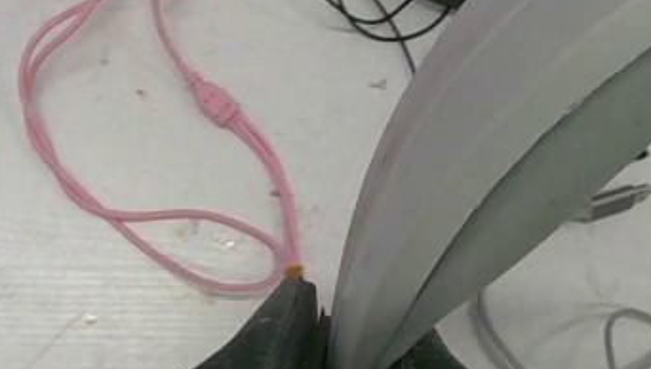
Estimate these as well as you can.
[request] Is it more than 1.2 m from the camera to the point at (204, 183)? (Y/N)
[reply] N
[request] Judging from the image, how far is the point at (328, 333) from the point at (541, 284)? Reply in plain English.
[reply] About 0.397 m, straight-line.
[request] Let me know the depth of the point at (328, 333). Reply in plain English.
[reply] That's 0.125 m.
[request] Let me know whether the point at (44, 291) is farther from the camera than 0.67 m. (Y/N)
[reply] N
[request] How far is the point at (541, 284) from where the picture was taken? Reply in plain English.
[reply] The depth is 0.497 m.
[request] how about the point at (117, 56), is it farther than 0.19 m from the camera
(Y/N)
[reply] Y
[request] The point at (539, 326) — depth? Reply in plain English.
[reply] Its depth is about 0.490 m.
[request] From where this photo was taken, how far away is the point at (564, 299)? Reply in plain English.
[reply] Maybe 0.497 m.
